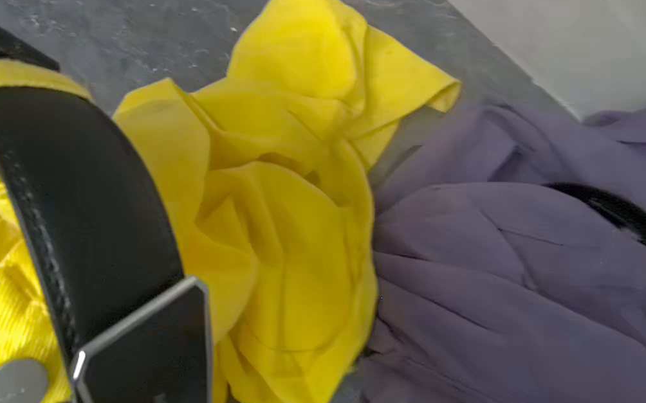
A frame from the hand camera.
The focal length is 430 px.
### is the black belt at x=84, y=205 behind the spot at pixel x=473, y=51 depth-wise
no

